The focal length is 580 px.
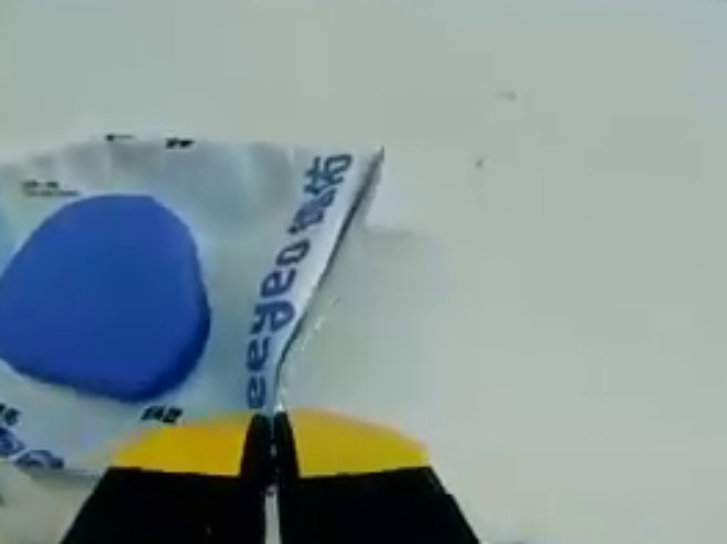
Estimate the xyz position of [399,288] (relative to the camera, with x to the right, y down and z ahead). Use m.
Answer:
(0.012, 0.006, 0.195)

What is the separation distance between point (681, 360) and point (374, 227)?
115 millimetres

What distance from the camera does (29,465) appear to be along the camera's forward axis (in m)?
0.188

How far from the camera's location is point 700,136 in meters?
0.186

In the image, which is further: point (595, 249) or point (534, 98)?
point (534, 98)

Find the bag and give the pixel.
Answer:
(275, 252)

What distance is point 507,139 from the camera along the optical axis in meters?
0.210

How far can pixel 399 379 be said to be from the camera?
18.1 cm

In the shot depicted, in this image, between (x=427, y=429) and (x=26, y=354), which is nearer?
(x=427, y=429)

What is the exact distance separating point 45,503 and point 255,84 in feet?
0.683

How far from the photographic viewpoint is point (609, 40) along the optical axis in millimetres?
217

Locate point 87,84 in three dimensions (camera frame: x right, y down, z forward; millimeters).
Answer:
(-165, -110, 309)

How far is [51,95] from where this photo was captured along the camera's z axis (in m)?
0.315

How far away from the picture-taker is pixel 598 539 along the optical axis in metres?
0.142

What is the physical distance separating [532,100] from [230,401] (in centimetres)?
15.5

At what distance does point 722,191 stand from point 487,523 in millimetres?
130

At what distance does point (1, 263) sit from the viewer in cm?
23.2

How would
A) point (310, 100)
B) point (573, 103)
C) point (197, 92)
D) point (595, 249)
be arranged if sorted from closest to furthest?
point (595, 249)
point (573, 103)
point (310, 100)
point (197, 92)
